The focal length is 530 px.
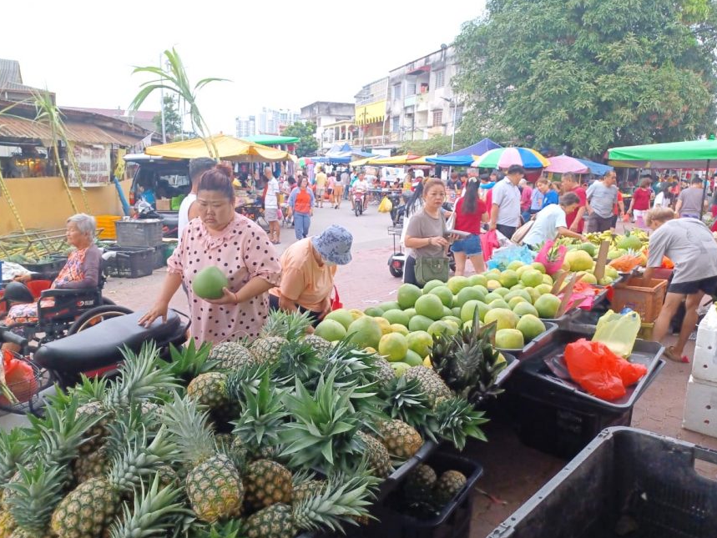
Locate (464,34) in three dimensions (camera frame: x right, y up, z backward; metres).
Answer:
(5.20, 11.51, -26.01)

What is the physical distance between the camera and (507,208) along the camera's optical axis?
9.15m

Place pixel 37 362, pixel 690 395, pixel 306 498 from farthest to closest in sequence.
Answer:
pixel 690 395 → pixel 37 362 → pixel 306 498

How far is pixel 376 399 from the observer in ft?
7.29

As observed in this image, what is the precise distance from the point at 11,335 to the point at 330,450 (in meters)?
1.77

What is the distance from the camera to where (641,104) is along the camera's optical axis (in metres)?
20.7

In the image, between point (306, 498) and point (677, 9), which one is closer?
point (306, 498)

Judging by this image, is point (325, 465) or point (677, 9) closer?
point (325, 465)

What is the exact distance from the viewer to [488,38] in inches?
981

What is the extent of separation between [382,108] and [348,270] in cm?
4890

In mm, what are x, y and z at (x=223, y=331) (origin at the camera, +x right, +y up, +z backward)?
(-896, -415, -3509)

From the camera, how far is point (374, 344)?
309 centimetres

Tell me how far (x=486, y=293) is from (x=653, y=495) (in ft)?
7.91

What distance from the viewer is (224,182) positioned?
3.25 m

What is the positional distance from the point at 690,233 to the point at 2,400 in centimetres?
621

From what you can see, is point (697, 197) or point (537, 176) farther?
point (537, 176)

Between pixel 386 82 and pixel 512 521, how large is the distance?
6215 centimetres

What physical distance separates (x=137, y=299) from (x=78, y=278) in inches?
133

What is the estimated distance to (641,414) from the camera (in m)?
4.76

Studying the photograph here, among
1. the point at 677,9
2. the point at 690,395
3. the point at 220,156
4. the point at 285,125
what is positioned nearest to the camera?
the point at 690,395

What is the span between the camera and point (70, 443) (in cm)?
168

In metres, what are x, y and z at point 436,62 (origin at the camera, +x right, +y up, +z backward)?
(6.56, 17.25, -44.33)

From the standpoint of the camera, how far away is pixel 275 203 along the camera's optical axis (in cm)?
1423
